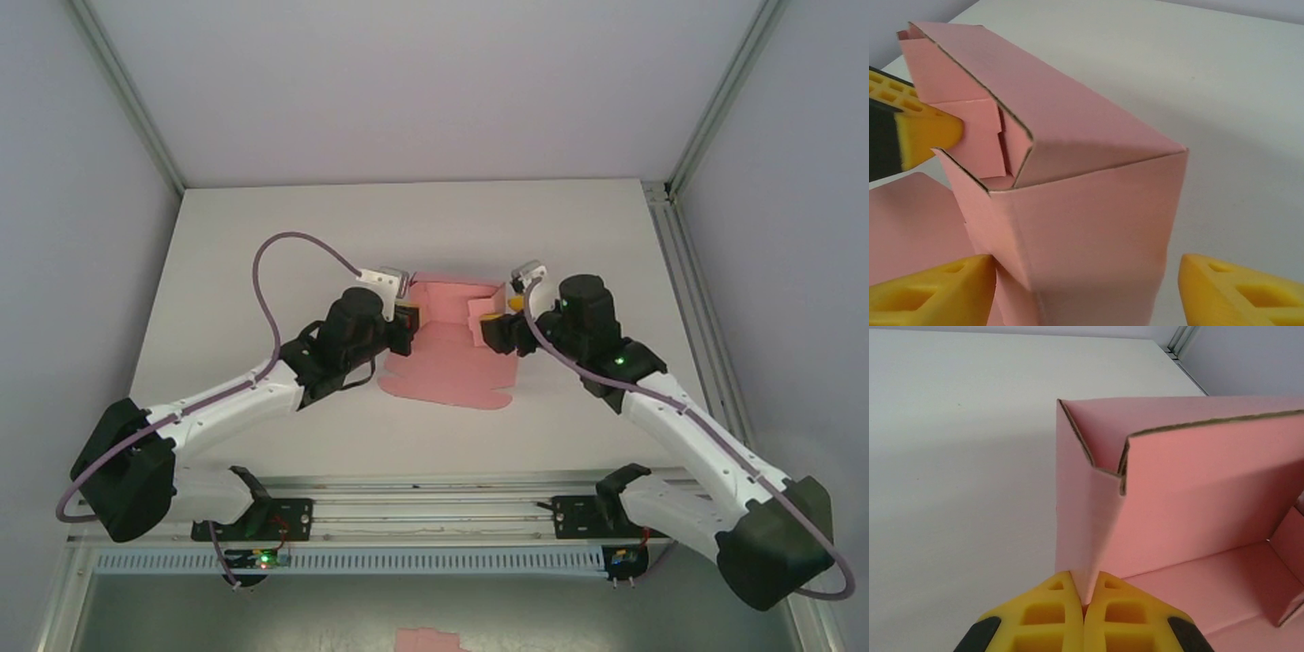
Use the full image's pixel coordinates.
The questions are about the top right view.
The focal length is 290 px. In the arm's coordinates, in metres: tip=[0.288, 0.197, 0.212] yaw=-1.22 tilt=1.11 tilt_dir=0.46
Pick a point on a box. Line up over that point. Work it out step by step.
Box: pixel (1085, 223)
Spot straight below the gripper: (1089, 265)
Error right in the image ≈ 0.005 m
Error up in the image ≈ 0.005 m
Image right, in the arm's axes = (cos(yaw), sin(yaw)) = (cos(-1.22), sin(-1.22)) = (0.344, -0.939)
Image up, in the arm's axes = (-sin(yaw), cos(yaw)) = (0.939, 0.344)
Move = error right · image right + error up · image up = 0.005 · (0.344, -0.939) + 0.005 · (0.939, 0.344) = (0.006, -0.003) m
New position = tip + move = (0.288, 0.197) + (0.006, -0.003) = (0.294, 0.194) m
Length of the move = √(0.006² + (-0.003)²) = 0.007 m
Lined up before moving (within 0.02 m)? 0.007 < 0.02, so yes
